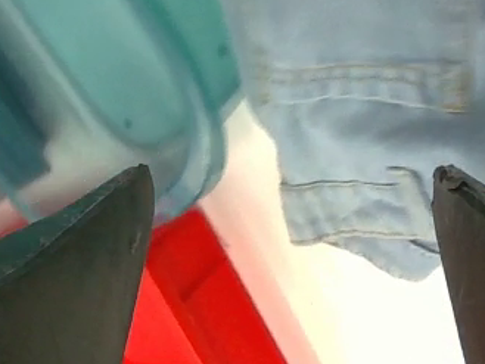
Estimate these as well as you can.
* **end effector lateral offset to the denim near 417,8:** Right by 52 mm.
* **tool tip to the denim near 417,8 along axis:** 106 mm.
